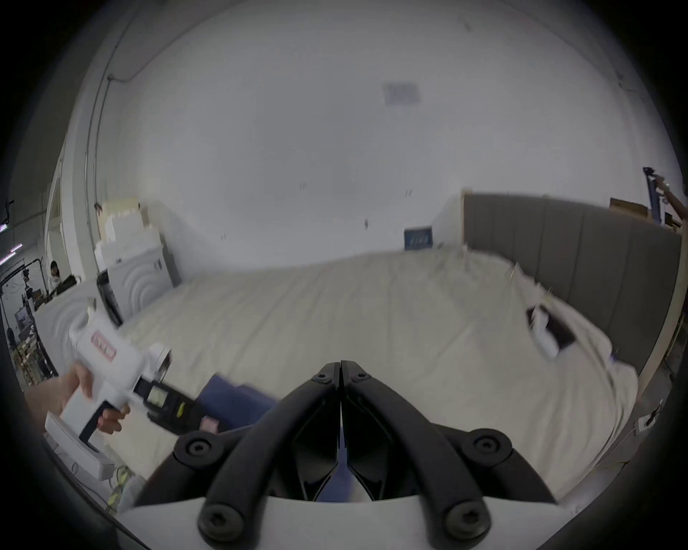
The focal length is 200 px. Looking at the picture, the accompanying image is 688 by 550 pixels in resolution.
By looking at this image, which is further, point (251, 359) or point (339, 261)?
point (339, 261)

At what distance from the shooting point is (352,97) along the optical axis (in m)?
0.904

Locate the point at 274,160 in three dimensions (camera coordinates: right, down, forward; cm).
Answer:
(-42.8, -70.3, 107.5)

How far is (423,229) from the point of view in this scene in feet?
3.810

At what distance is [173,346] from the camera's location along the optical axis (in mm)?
501

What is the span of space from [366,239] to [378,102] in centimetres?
85.6

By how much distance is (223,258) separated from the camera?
4.333 ft

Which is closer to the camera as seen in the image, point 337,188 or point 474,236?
point 474,236

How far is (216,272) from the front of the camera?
1.366 metres

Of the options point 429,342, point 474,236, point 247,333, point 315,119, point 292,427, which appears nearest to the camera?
point 292,427

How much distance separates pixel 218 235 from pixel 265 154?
0.654 m

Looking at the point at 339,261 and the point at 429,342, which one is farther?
the point at 339,261

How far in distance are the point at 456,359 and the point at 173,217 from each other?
6.421 feet

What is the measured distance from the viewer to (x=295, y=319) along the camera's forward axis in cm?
61.1

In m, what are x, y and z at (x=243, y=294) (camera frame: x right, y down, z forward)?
(-0.465, 0.088, 0.870)

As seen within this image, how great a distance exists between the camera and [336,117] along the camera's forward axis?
96.1cm

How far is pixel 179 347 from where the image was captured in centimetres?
50.2

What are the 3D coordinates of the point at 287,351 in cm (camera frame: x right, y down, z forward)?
(-14.1, 19.0, 47.5)

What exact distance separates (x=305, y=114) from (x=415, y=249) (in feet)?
3.489

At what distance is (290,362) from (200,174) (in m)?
1.469

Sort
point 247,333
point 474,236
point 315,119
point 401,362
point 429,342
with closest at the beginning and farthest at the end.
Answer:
point 401,362, point 429,342, point 247,333, point 474,236, point 315,119

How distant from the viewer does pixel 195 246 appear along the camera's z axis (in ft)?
4.286

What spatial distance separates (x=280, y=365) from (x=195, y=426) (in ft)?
0.894
